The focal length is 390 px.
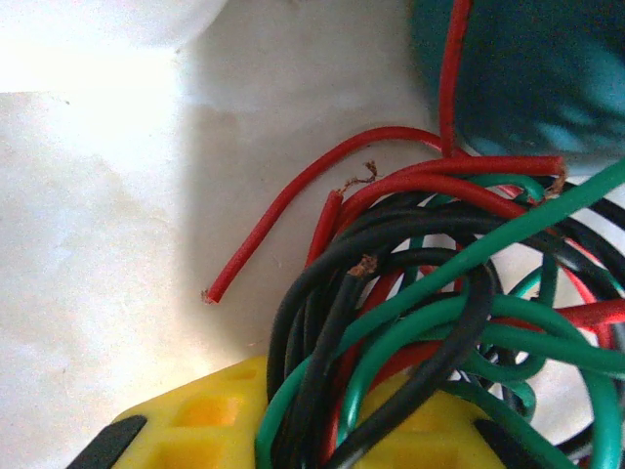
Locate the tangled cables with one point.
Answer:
[459, 293]

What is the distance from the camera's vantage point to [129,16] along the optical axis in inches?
3.40

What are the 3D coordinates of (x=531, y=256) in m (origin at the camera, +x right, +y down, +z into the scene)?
(0.069, 0.006, 0.116)

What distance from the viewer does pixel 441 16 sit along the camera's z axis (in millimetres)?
92

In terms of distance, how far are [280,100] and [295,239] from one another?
3.6 centimetres

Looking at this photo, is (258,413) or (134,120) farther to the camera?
(134,120)

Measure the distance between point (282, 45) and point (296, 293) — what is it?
6.7 cm

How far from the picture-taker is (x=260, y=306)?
3.77 inches

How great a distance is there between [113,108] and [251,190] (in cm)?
3.6

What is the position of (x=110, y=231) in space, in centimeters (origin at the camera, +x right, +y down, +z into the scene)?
(-4.4, -0.2, 8.7)

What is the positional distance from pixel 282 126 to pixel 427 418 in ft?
0.237

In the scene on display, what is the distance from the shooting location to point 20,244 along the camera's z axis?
0.082 metres

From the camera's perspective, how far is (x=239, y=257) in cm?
9.3

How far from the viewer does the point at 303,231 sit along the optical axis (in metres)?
0.099

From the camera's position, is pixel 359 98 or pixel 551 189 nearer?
pixel 551 189

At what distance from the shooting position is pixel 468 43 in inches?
3.05

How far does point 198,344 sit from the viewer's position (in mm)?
92
